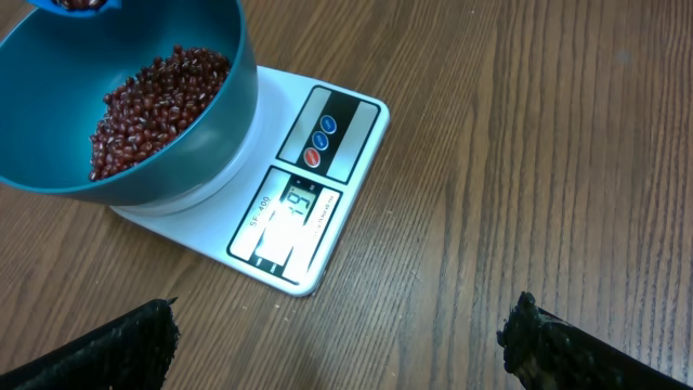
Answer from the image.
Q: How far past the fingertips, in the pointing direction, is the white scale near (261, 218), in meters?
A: Around 0.135 m.
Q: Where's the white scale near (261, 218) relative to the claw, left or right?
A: Left.
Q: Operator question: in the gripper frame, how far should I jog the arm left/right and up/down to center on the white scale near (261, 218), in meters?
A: 0.058 m to the left; 0.045 m down.
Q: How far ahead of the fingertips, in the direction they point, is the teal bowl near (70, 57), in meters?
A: Around 0.195 m.
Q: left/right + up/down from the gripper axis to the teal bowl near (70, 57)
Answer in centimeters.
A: 19.7 cm to the left; 5.2 cm up.
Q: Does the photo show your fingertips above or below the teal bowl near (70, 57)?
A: Below.
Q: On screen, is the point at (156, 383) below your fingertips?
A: Yes.
